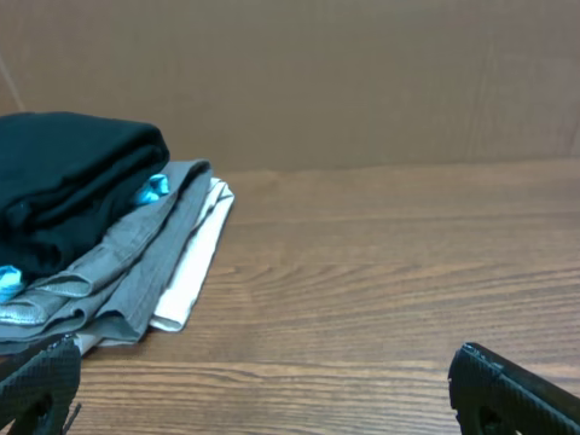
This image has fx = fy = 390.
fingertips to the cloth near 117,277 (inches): 10
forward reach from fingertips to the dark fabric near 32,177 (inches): 9
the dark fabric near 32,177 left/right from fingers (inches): left by 8
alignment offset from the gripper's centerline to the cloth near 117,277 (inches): left by 5 and down by 4
